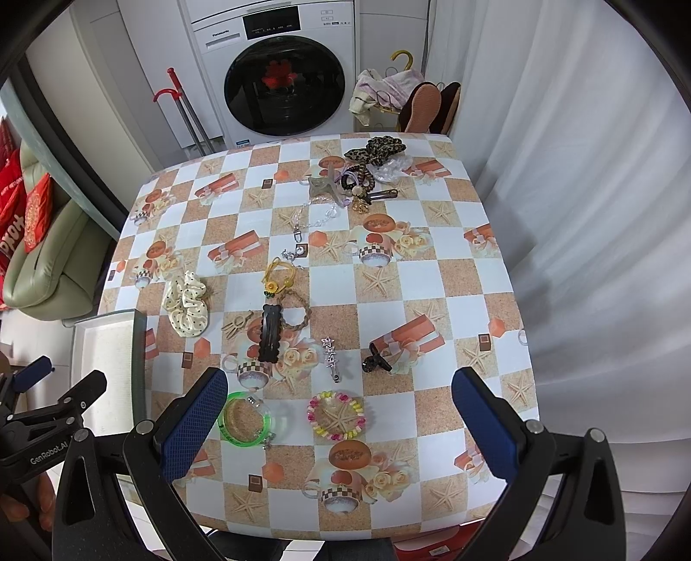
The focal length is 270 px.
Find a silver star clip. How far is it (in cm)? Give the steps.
Pixel: (331, 352)
Edges: (326, 336), (337, 382)
Apparent size = sqrt((337 - 326)^2 + (382 - 336)^2) = 47 px
Physical size ≈ 6.4 cm
Depth = focal length * physical size / apparent size = 270 * 6.4 / 47 = 36.8 cm
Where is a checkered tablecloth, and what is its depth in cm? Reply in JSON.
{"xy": [389, 302], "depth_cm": 37.3}
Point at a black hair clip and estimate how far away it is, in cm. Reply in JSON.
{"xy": [271, 333], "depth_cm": 35.5}
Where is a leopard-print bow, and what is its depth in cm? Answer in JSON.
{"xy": [375, 149], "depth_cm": 45.6}
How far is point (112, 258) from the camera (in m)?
0.434
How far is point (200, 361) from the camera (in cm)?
34.8
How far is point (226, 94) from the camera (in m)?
0.778
